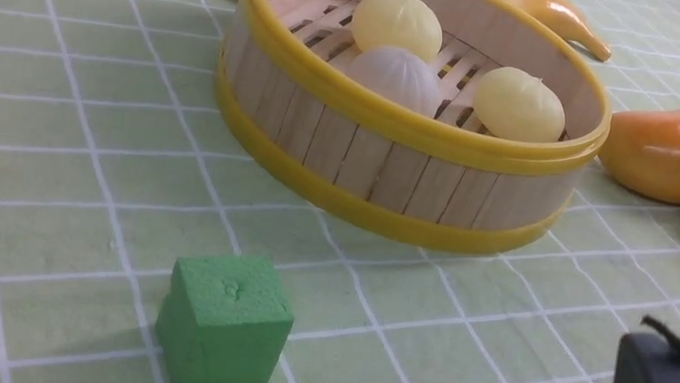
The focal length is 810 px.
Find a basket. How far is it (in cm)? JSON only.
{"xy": [385, 170], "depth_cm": 38.0}
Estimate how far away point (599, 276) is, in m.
0.443
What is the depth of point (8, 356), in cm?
26.8
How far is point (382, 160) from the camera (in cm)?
37.7
